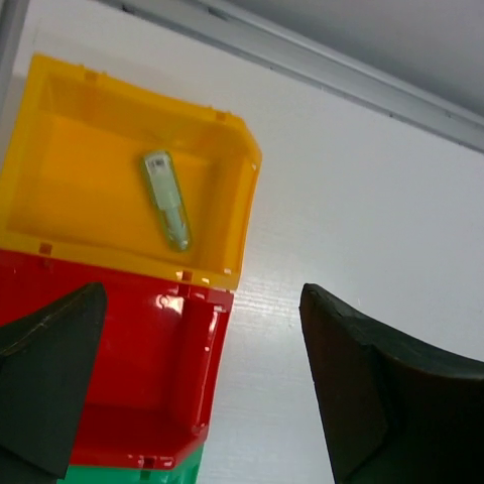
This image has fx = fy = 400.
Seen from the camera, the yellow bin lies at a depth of 309 mm.
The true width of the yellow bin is 118 mm.
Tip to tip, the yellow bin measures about 173 mm.
